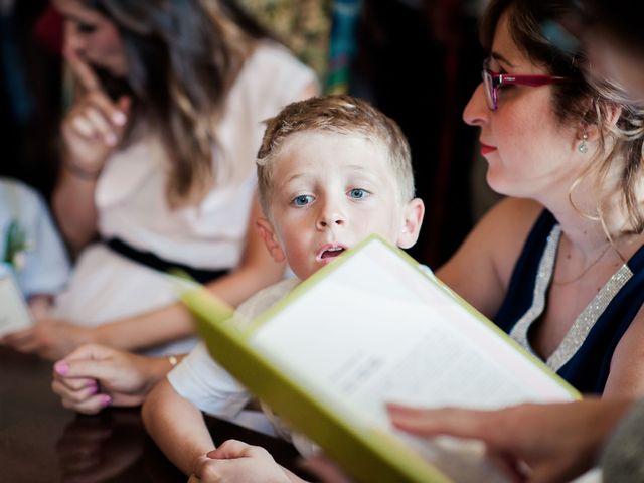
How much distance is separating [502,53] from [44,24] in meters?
1.62

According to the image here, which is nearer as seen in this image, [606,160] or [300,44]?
[606,160]

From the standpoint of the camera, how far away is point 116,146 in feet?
6.82

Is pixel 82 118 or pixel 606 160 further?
pixel 82 118

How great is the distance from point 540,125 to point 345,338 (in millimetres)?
569

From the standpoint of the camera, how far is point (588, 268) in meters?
1.31

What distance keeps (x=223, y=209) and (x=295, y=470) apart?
3.40ft

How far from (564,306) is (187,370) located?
619 millimetres

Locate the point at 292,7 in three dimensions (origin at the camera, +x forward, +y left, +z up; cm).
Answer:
(236, 9, 69)

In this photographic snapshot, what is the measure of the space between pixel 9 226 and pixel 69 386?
0.99m

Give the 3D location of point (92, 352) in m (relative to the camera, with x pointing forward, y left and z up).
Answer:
(1.30, 0.37, -0.18)

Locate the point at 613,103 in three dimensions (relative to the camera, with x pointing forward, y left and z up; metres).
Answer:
(1.15, -0.41, 0.20)

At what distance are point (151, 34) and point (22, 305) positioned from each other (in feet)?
2.40

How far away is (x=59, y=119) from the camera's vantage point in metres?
2.52

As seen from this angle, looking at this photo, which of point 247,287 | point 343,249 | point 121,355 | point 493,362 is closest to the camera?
point 493,362

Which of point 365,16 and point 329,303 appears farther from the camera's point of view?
point 365,16

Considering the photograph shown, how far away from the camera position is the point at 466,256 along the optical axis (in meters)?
1.44

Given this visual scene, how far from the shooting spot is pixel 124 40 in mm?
2014

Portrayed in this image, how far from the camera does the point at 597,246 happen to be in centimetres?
129

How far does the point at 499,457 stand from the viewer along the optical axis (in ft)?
2.52

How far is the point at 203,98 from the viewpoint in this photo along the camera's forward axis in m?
2.01

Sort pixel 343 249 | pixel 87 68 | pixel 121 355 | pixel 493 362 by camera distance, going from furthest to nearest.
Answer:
pixel 87 68 → pixel 121 355 → pixel 343 249 → pixel 493 362

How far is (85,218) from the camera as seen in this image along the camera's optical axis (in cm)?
223
